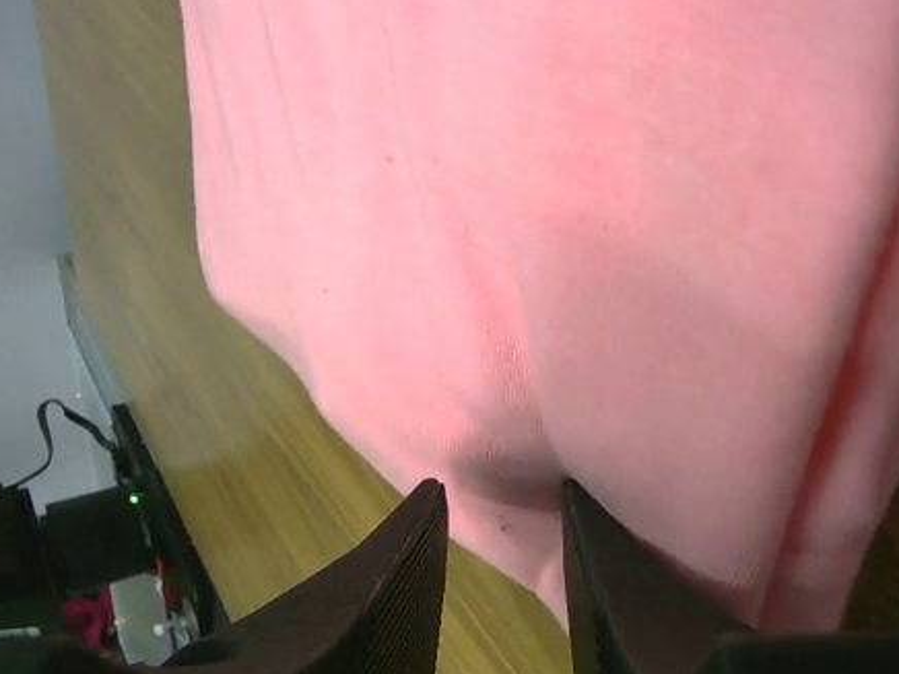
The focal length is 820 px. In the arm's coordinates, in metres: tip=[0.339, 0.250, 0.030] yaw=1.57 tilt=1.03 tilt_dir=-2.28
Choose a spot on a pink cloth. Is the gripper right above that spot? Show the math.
Pink cloth: pixel (644, 194)
Where the gripper would land: (511, 494)
Offset right in the picture ≈ 0.035 m
Offset up in the picture ≈ 0.055 m
Picture right, in the arm's axes = (cos(yaw), sin(yaw)) = (cos(1.57), sin(1.57)) = (0.001, 1.000)
Picture up, in the arm's axes = (-sin(yaw), cos(yaw)) = (-1.000, 0.001)
Move = offset right × picture right + offset up × picture up = 0.035 × (0.001, 1.000) + 0.055 × (-1.000, 0.001) = (-0.055, 0.035) m
Target = tip + move = (0.339, 0.250) + (-0.055, 0.035) = (0.284, 0.285) m
Distance to move = √((-0.055)² + 0.035²) = 0.065 m
Lined up (within 0.02 m)? 0.065 ≥ 0.02, so no
